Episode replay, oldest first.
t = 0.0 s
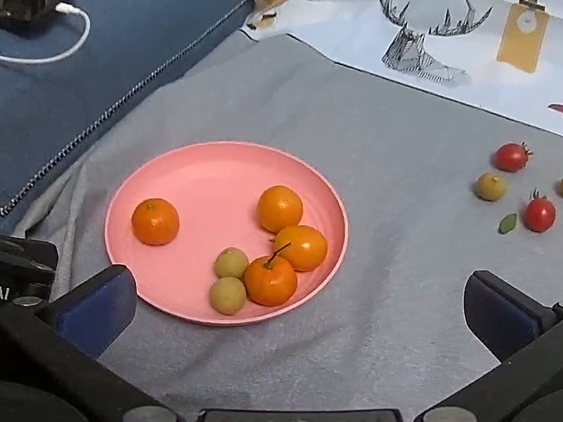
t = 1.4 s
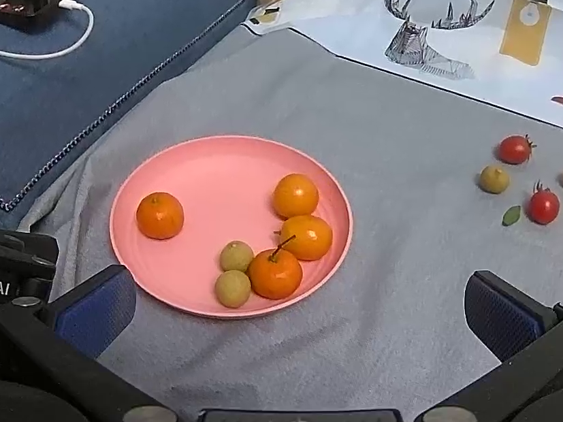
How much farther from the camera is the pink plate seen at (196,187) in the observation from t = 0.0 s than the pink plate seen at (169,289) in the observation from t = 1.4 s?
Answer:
8.4 centimetres
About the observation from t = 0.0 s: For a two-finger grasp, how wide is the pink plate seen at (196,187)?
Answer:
19.7 centimetres
